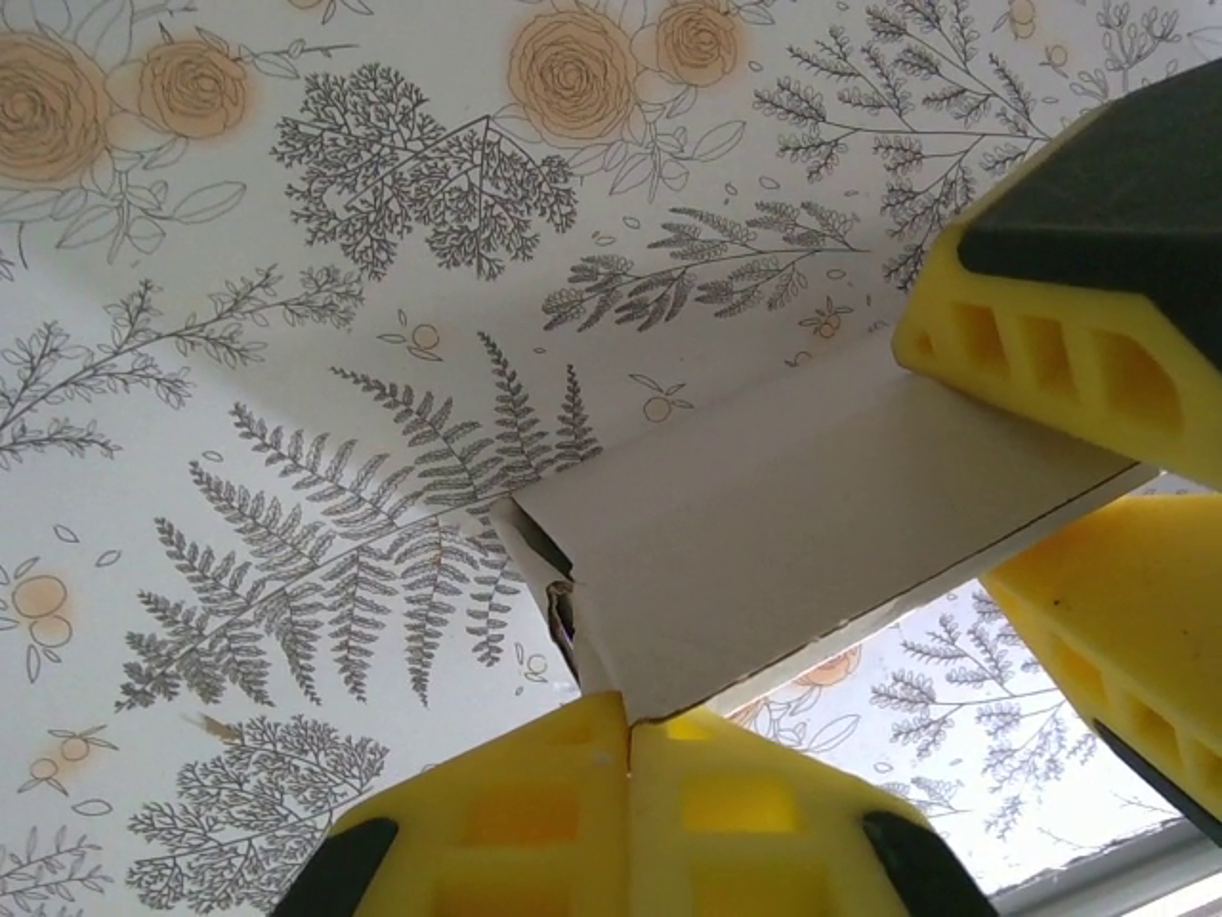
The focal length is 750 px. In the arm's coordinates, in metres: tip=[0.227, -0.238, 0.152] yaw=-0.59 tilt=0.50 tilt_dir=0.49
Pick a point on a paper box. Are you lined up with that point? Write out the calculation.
Paper box: pixel (728, 549)
Spot straight below the gripper: (518, 566)
Gap right in the picture ≈ 0.014 m
Gap up in the picture ≈ 0.022 m
Picture right, in the arm's axes = (cos(yaw), sin(yaw)) = (cos(-0.59), sin(-0.59)) = (0.831, -0.556)
Picture up, in the arm's axes = (-sin(yaw), cos(yaw)) = (0.556, 0.831)
Move = gap right * picture right + gap up * picture up = 0.014 * (0.831, -0.556) + 0.022 * (0.556, 0.831) = (0.024, 0.010) m
Goal = tip + move = (0.227, -0.238) + (0.024, 0.010) = (0.251, -0.228) m
Length of the move = sqrt(0.024^2 + 0.010^2) = 0.026 m
Lined up (within 0.02 m)? 0.026 >= 0.02, so no
